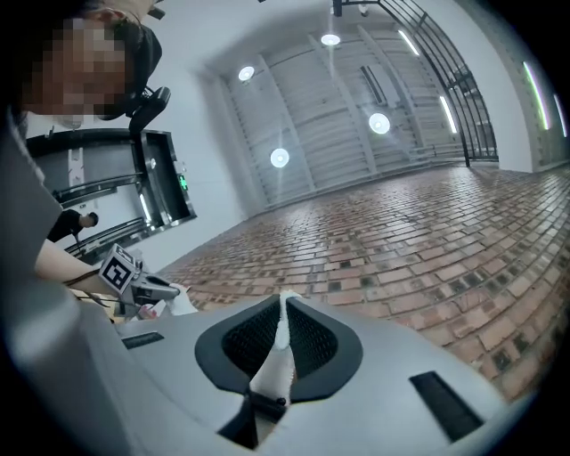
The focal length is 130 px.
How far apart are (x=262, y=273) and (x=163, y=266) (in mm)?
2046

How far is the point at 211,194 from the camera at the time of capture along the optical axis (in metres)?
2.82

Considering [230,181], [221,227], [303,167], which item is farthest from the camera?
[303,167]

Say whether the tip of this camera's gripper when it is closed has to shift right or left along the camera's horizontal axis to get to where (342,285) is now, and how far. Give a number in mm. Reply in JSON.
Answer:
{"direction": "right", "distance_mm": 202}

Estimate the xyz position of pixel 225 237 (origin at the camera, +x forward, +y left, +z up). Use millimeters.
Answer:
(2129, 1012, -171)

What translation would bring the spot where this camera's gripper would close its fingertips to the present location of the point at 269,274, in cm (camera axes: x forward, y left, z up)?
(54.6, 7.8, -18.8)

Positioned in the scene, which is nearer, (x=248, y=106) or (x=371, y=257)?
(x=371, y=257)

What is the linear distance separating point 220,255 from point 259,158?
3.83 meters

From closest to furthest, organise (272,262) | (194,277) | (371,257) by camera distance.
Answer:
(371,257) < (272,262) < (194,277)

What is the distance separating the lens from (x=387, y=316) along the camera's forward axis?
254mm

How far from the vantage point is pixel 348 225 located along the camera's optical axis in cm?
89.5

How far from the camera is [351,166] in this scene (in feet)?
11.64

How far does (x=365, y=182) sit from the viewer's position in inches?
120.61

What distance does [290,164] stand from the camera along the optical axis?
12.920 ft

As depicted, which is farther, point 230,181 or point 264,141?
point 264,141

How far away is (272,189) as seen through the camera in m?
4.34

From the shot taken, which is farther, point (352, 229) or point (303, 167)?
point (303, 167)

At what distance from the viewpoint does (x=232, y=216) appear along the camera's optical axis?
3325 millimetres

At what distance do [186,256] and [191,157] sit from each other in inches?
85.43

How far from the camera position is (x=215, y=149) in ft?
10.13

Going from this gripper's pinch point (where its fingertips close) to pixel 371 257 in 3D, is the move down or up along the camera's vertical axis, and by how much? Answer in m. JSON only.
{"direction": "down", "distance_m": 0.074}

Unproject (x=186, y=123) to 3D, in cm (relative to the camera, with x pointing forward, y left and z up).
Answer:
(224.1, 234.4, 244.6)

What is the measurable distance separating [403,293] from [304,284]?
34.0cm

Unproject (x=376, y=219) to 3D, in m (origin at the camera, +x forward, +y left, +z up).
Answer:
(0.823, -0.620, 0.053)

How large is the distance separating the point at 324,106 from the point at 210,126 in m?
3.36

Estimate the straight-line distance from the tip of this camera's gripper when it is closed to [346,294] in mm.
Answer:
377

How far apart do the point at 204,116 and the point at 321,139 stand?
136.04 inches
